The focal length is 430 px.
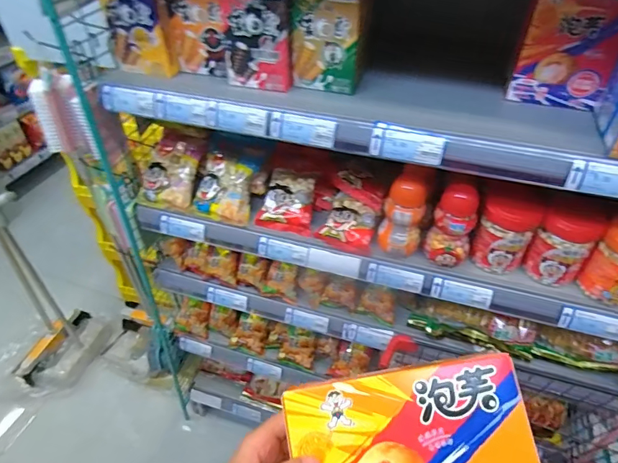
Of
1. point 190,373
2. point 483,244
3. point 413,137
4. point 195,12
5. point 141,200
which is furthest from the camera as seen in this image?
point 190,373

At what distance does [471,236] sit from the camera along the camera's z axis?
0.72 m

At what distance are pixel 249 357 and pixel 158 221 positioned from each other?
1.583 ft

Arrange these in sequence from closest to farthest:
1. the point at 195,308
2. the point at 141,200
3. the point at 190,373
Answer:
the point at 141,200, the point at 195,308, the point at 190,373

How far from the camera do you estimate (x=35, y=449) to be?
4.996 feet

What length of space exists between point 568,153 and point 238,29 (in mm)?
468

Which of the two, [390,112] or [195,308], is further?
[195,308]

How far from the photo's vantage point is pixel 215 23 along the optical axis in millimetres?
644

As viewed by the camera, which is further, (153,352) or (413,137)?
(153,352)

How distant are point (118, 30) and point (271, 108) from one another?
281mm

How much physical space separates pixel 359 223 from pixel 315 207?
0.349 feet

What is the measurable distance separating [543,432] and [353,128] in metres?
0.81

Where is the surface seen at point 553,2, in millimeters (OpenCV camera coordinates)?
(310, -291, 551)

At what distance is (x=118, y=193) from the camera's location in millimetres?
823

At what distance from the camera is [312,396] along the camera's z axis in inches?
11.89

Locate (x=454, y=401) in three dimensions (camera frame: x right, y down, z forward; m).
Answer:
(0.099, 0.116, 0.294)

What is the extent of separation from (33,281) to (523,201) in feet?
5.00

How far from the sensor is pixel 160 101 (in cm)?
65.2

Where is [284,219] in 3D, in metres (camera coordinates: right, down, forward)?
(-0.046, -0.022, 0.781)

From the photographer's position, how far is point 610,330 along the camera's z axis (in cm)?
66.8

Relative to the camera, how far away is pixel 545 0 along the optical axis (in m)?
0.55

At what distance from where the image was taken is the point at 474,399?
29.4 cm

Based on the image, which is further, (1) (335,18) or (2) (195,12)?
(2) (195,12)
